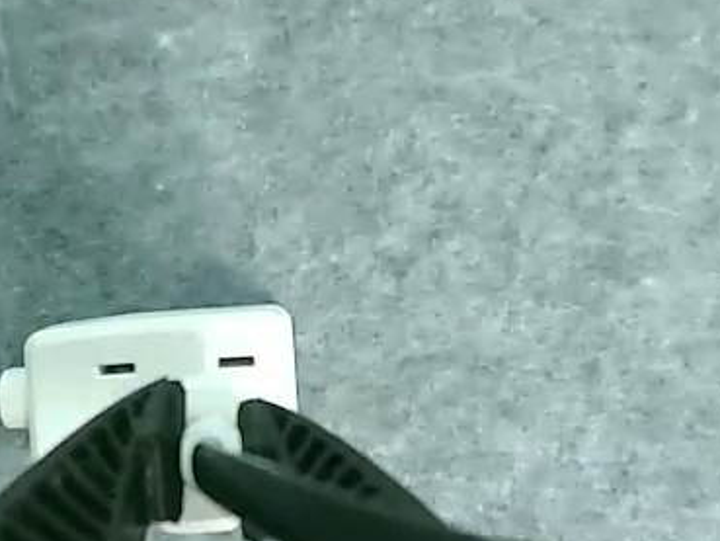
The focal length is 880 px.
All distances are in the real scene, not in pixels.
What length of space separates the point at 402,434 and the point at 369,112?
0.211ft

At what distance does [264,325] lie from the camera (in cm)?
15.8

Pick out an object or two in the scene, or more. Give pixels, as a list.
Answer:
- small white plug (207, 444)

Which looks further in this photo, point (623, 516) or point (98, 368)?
point (623, 516)

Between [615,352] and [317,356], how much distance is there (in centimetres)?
5.8

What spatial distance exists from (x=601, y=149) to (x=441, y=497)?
0.075m

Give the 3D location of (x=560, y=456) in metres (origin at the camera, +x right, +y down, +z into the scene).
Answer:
(0.039, 0.036, 0.178)

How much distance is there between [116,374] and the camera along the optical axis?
0.520 ft

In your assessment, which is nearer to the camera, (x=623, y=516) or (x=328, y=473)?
(x=328, y=473)

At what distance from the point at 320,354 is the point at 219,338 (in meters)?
0.026

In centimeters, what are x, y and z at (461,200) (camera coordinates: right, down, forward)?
(2.0, -1.4, 17.6)

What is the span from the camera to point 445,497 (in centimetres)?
17.8

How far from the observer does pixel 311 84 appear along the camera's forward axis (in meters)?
0.175

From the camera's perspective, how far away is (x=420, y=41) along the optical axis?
175mm

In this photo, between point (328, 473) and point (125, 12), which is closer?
point (328, 473)

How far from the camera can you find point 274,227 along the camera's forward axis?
17.5 centimetres

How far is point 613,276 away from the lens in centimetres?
17.7

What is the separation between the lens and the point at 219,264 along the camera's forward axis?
175mm
